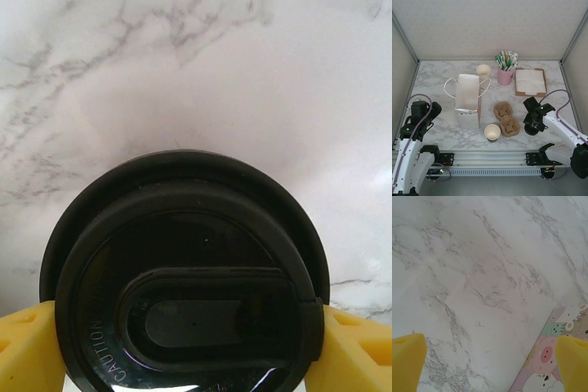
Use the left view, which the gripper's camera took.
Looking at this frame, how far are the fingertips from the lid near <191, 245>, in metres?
Approximately 0.024 metres

